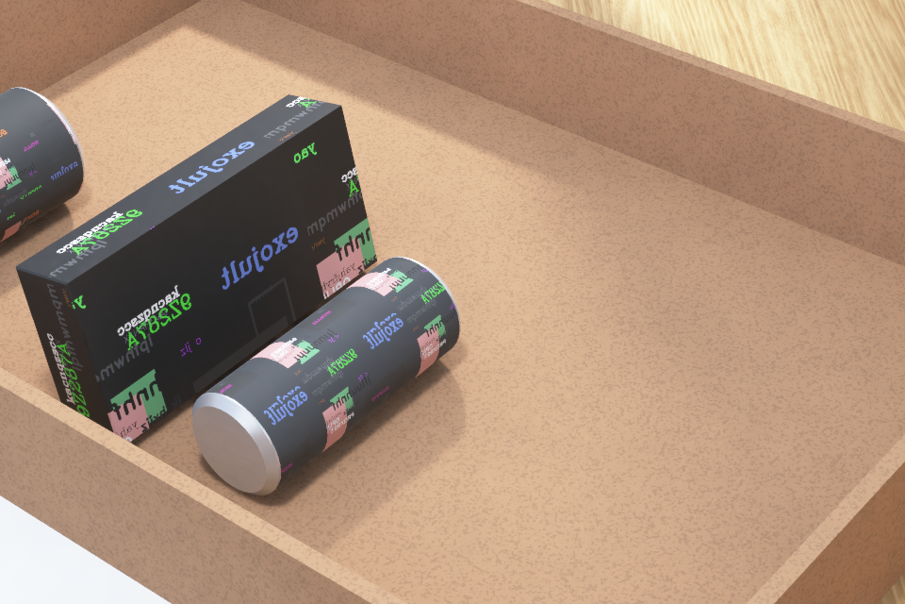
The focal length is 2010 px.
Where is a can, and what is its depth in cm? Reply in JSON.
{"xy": [325, 376], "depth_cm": 89.3}
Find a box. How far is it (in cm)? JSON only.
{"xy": [200, 266], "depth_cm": 93.3}
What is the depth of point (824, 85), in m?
1.17
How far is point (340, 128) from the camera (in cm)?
98.5
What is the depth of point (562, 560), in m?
0.86
